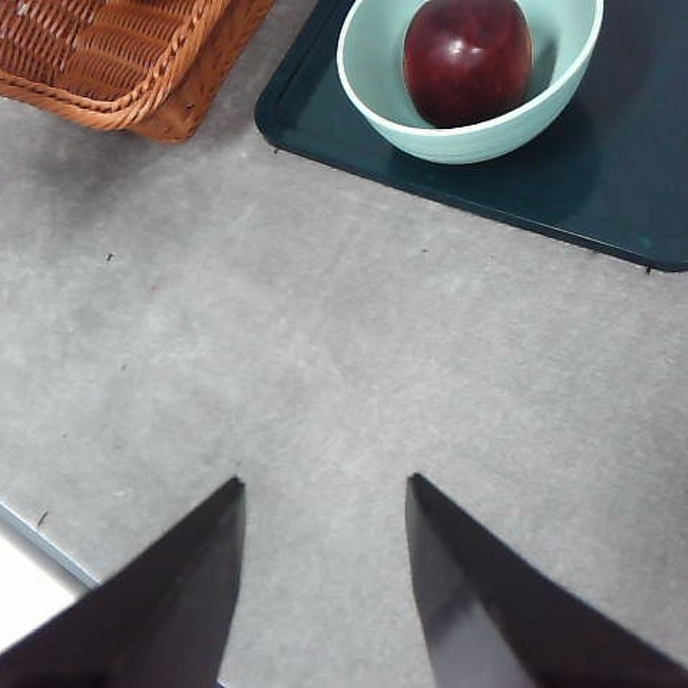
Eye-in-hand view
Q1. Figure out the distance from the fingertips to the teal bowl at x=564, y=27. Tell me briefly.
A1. Around 28.1cm to the teal bowl.

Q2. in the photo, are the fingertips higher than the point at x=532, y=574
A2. Yes.

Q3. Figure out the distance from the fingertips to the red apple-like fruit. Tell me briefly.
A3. Around 24.0cm to the red apple-like fruit.

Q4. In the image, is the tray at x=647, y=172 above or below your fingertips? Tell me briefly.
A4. The tray at x=647, y=172 appears above the fingertips in the image.

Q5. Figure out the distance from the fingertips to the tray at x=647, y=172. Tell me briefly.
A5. Around 25.7cm to the tray at x=647, y=172.

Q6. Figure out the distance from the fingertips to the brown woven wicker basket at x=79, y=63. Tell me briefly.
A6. Around 44.4cm to the brown woven wicker basket.

